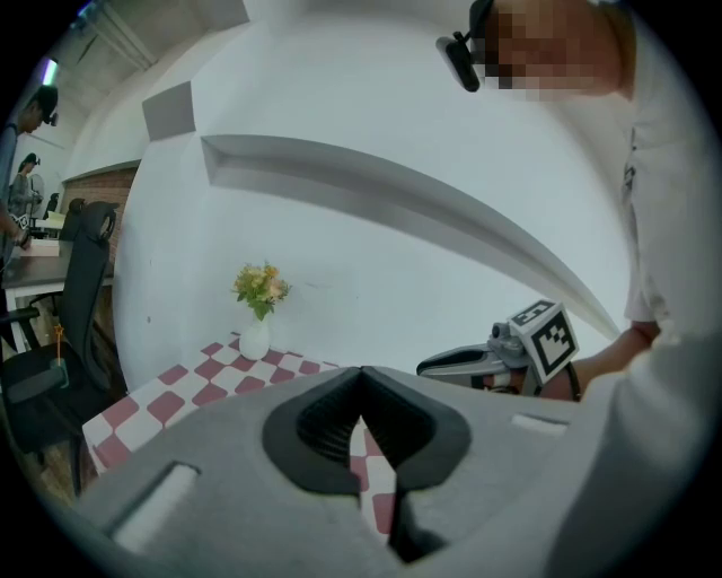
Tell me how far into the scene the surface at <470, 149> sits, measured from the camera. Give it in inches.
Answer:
17.2in.
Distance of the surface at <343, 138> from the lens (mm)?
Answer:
421mm.
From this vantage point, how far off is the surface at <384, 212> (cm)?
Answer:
61.1cm.
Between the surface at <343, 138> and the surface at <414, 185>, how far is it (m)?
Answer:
0.281m.
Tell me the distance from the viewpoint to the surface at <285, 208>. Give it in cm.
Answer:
58.5cm.
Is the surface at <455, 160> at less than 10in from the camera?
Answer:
Nope.
